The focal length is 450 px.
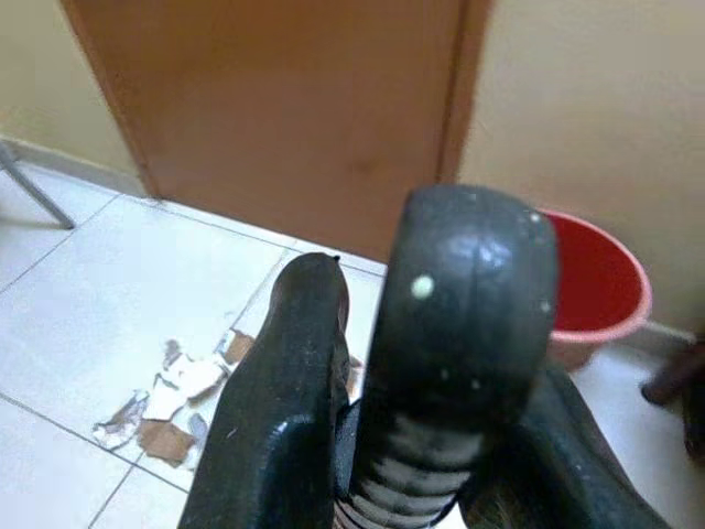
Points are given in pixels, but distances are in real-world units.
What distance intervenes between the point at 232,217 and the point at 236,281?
0.697 ft

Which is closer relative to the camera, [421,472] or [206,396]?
[421,472]

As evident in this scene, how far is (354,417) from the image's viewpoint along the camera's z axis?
0.228 ft

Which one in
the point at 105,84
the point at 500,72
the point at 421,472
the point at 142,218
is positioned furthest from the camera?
the point at 142,218

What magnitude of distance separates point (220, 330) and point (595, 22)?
32.86 inches

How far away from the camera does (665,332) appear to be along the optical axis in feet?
2.792

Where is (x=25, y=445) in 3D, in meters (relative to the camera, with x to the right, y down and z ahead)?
(-0.591, 0.339, 0.815)

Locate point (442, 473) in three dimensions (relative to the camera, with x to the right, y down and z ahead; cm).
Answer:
(1.2, 3.1, 6.4)

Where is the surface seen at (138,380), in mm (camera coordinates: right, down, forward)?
(-427, 243, 891)

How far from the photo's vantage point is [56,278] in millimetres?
1079

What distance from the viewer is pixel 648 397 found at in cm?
84.0

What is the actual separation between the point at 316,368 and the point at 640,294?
0.731m

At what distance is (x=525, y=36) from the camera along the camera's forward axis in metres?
0.608

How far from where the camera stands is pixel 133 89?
1000mm

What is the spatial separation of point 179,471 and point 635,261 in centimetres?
81.6

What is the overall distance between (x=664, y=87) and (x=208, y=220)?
3.274 feet

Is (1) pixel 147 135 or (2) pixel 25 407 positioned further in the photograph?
(1) pixel 147 135

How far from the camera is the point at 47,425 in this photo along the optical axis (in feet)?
2.751

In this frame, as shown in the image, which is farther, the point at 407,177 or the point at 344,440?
the point at 407,177

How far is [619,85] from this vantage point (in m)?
0.603

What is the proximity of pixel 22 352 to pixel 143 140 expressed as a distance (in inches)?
21.35

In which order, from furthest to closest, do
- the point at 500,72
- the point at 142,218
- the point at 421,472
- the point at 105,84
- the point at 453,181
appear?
the point at 142,218 → the point at 105,84 → the point at 453,181 → the point at 500,72 → the point at 421,472

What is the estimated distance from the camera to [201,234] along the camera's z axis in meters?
1.163
